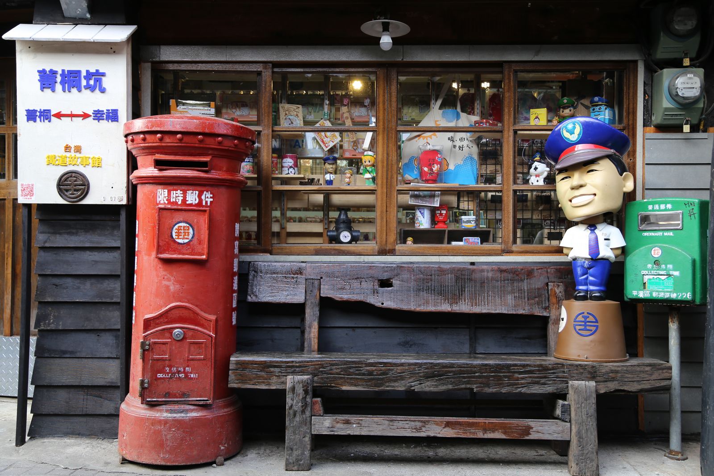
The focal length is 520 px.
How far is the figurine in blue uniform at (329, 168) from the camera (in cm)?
441.0
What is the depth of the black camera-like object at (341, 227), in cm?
434.0
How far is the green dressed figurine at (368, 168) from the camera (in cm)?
436.7
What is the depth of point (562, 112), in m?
4.32
